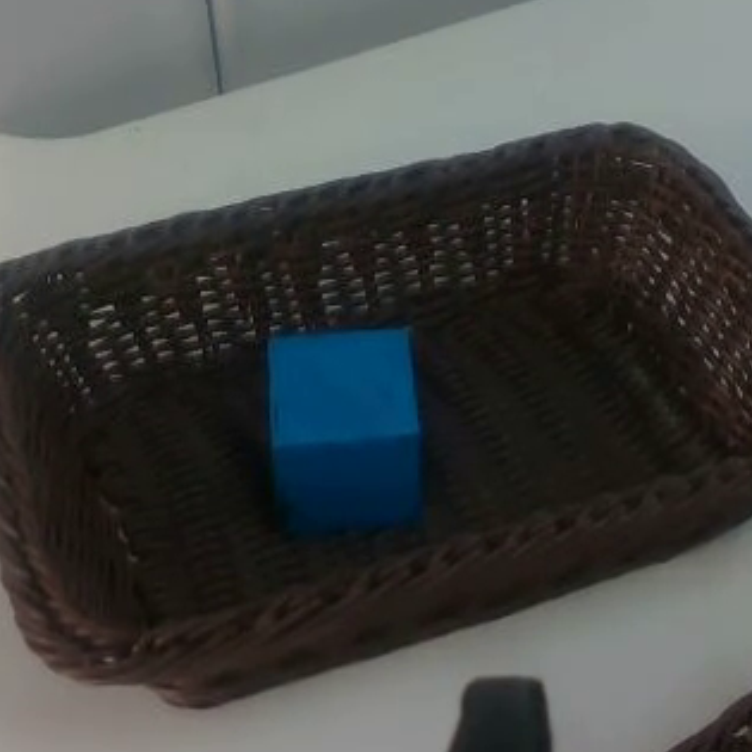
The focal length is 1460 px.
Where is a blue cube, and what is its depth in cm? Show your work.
Pixel: (344, 428)
Opposite edges: (338, 333), (352, 531)
Span in pixels = sqrt((352 - 338)^2 + (531 - 333)^2) = 198 px
Physical span ≈ 7.0 cm
Depth = focal length * physical span / span in pixels = 1460 * 7.0 / 198 = 51.6 cm
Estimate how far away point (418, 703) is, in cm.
48.9
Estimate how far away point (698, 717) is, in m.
0.486
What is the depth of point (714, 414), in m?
0.557
